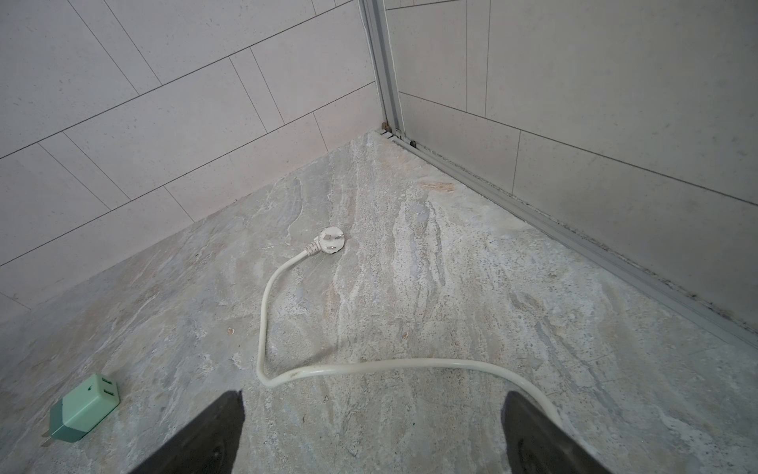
<question>In this wrist-cam shot, is the white plug at (330, 243) on the left or the right side of the fingers?</question>
<answer>Left</answer>
<question>How far forward must the end effector still travel before its fingertips come level with the white plug at (330, 243) (millimetres)? No need to be exact.</question>
<answer>~242 mm</answer>
